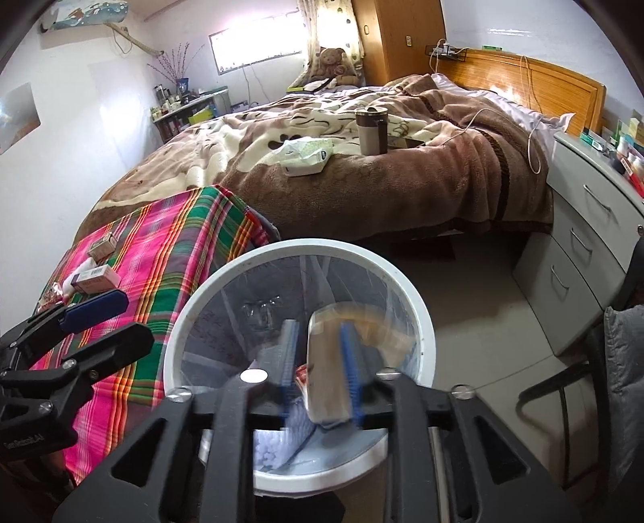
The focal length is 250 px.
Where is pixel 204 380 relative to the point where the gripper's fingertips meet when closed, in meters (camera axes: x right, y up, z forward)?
(-0.113, -0.078, 0.084)

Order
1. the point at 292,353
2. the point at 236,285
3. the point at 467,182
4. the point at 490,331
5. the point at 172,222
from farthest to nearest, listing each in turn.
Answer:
the point at 490,331 > the point at 467,182 > the point at 172,222 > the point at 236,285 > the point at 292,353

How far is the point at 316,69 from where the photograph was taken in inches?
71.49

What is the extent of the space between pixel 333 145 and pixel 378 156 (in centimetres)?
15.8

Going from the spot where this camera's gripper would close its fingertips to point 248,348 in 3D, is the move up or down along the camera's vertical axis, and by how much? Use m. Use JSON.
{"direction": "down", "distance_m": 0.062}

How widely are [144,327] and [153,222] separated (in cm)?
38.5

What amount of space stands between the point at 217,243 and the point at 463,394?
38.4cm

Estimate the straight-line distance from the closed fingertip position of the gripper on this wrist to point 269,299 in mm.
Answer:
170

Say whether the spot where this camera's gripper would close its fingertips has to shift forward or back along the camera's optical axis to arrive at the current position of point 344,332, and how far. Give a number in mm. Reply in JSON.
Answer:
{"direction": "back", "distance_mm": 27}

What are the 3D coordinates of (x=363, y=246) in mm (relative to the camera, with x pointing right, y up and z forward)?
(114, 50, 585)

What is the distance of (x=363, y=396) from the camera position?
0.070 m

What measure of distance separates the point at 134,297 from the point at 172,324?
0.304 ft

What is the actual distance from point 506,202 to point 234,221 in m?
0.678

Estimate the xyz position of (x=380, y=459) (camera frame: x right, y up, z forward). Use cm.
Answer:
(4.0, -11.8, 11.5)

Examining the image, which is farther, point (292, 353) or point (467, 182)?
point (467, 182)

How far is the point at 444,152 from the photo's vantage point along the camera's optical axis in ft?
1.608

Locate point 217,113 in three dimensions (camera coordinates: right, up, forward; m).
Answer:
(-0.914, 1.430, 1.849)

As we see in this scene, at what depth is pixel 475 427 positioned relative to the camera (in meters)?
0.047

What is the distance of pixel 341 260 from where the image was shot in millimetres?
257

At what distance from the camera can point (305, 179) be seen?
528 millimetres

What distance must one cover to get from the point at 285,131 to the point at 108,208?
2.148 feet

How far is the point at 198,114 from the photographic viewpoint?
1.812 meters

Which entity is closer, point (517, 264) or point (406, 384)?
point (406, 384)

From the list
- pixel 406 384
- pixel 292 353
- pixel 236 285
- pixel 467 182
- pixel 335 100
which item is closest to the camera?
pixel 406 384

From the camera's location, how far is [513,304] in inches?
25.36

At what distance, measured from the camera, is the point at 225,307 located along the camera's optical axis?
0.866 feet

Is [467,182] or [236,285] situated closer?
[236,285]
